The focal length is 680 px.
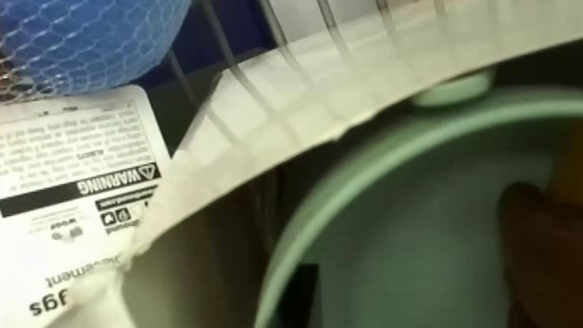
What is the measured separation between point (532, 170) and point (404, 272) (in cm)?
4.5

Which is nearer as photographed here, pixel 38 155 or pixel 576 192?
pixel 576 192

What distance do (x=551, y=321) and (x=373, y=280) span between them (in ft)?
0.163

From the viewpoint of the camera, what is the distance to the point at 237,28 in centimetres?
26.3

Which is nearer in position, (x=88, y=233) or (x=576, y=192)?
(x=576, y=192)

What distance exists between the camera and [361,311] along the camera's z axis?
0.188 m

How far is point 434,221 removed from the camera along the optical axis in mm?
182

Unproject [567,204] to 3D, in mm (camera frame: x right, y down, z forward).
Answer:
(68, 10, 161)

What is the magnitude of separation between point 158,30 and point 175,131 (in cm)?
4.4

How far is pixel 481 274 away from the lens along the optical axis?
18.2 centimetres

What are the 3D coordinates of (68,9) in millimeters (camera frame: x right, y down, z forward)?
(-53, -37, 177)

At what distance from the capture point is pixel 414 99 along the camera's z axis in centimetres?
13.2

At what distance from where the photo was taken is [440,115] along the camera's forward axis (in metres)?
0.132

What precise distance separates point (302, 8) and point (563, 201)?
0.443 ft

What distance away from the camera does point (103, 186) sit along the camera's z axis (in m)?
0.202

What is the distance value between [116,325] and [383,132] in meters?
0.066

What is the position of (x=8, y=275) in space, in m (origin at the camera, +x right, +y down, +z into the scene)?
(-0.071, 0.029, 0.184)

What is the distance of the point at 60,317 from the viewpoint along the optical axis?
13.7 centimetres

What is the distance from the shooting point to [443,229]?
0.182m
